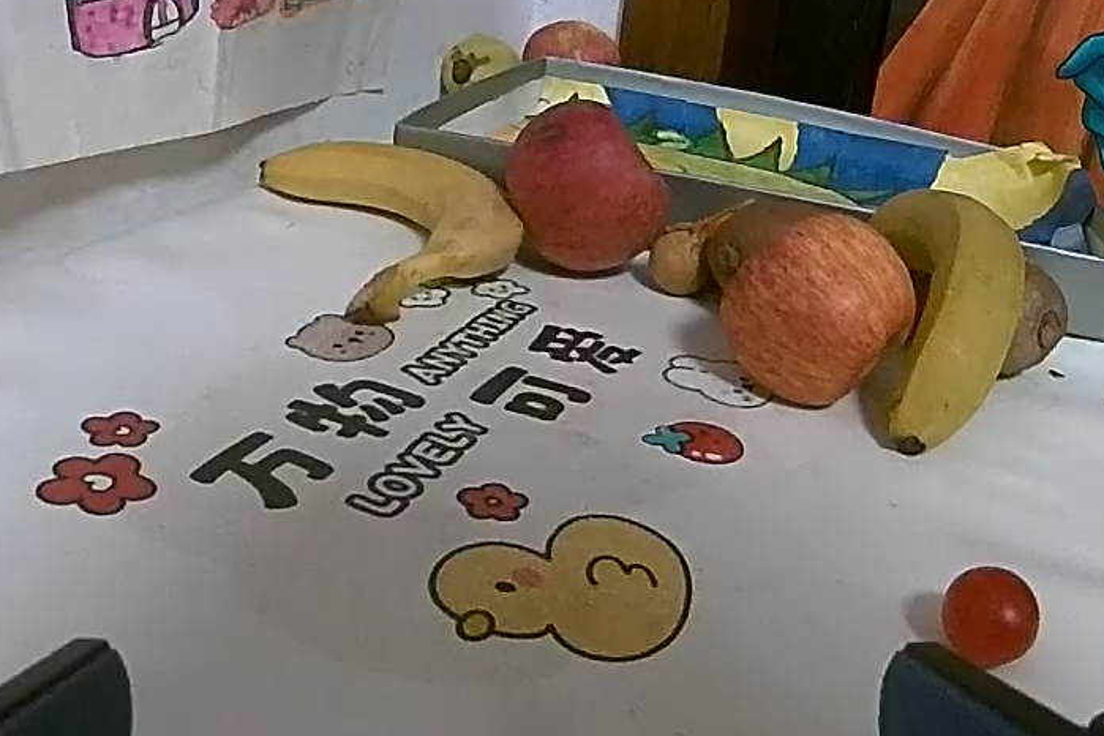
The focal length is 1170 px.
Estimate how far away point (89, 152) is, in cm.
42.7
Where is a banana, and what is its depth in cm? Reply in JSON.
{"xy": [964, 245], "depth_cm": 39.3}
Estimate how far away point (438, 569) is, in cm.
28.4
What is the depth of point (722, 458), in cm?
35.4
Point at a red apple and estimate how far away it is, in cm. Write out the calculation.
Pixel: (586, 195)
Edges: (529, 121), (630, 259)
Size in the image = √((630 - 529)² + (259 - 121)²) = 171 px
Physical size ≈ 6.8 cm
Depth = focal length × physical size / size in the image = 1170 × 6.8 / 171 = 46.5 cm
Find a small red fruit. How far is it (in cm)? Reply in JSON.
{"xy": [989, 615], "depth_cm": 26.2}
